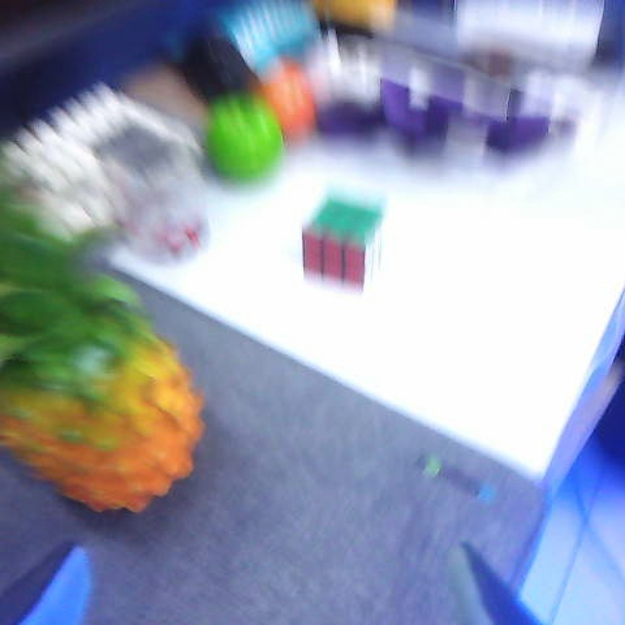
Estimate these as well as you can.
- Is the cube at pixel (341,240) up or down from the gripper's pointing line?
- It's down in the gripper's frame.
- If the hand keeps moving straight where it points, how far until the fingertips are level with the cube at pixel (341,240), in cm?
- 37.6 centimetres more.
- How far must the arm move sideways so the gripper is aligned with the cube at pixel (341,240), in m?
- Something like 0.020 metres right.
